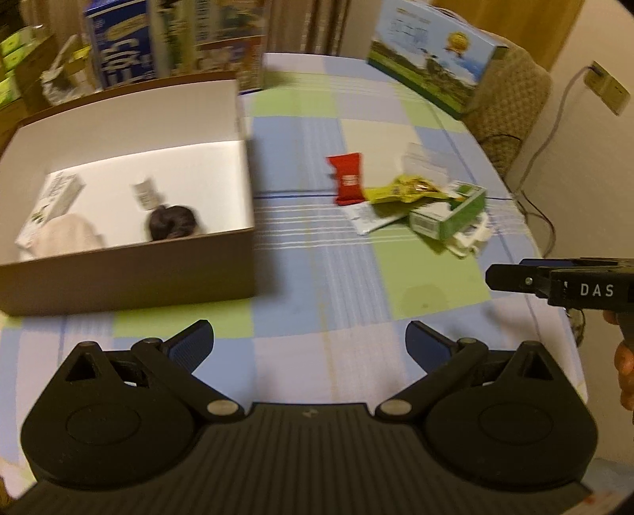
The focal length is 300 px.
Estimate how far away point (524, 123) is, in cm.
71.8
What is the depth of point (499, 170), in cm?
89.0
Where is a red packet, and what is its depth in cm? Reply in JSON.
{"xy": [348, 180], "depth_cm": 36.1}
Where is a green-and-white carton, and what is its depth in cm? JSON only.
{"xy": [452, 216], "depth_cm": 31.8}
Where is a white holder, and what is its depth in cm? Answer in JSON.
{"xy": [472, 238], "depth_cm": 34.0}
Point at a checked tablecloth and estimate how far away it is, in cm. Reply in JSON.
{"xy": [301, 277], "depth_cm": 31.0}
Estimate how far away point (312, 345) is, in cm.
27.2
